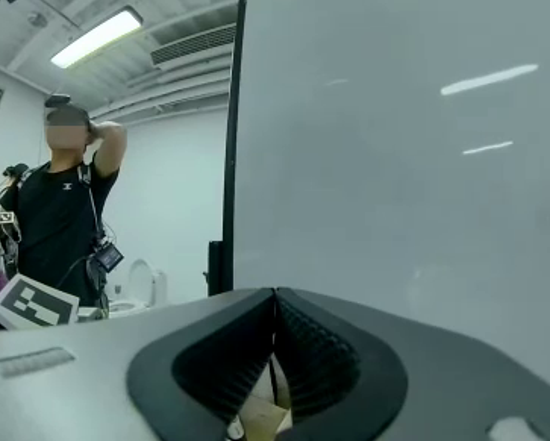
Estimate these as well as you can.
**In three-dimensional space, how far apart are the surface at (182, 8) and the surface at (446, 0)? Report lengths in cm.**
About 196.0cm.

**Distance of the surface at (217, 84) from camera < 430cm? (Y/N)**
Y.

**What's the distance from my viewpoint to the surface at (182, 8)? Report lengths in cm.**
About 122.0cm.

